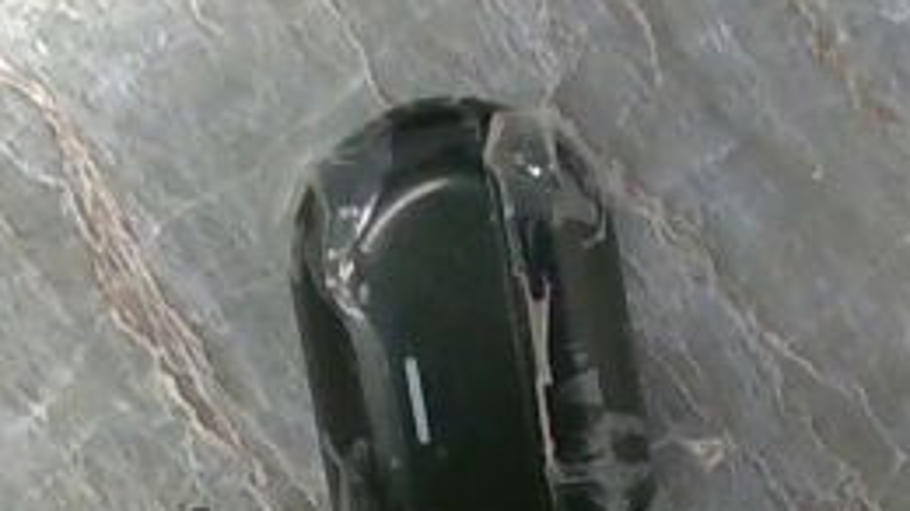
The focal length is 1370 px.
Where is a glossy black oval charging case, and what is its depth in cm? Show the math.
Position in the image: (463, 323)
Edge pixels: (315, 398), (632, 346)
Apparent size = √((632 - 315)² + (398 - 346)²) = 321 px
Physical size ≈ 3.8 cm
Distance from the camera = focal length × physical size / apparent size = 1370 × 3.8 / 321 = 16.2 cm
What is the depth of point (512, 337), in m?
0.16
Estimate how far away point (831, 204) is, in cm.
18.2
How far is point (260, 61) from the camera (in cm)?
17.5
